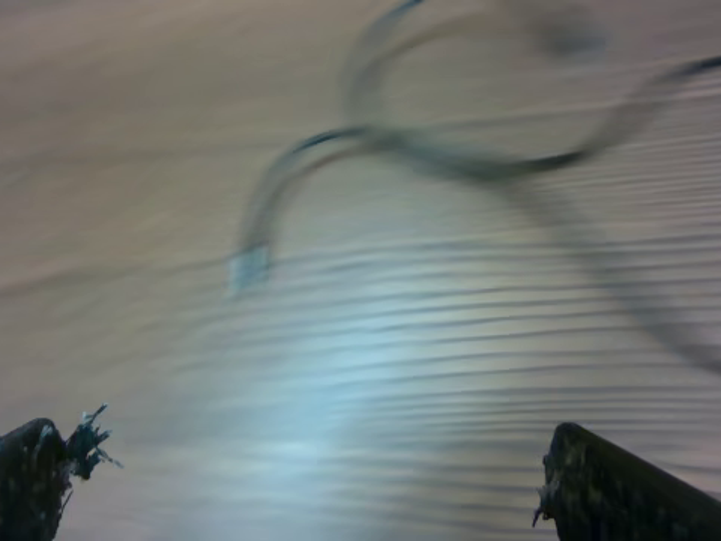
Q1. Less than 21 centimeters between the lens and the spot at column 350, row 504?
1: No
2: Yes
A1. 1

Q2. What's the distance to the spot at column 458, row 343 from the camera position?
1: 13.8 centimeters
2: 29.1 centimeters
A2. 2

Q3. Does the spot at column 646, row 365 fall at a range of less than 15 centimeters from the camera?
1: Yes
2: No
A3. 2

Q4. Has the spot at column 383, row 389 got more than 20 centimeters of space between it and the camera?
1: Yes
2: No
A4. 1

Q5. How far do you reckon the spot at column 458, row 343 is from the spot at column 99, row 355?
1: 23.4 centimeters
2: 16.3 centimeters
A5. 1

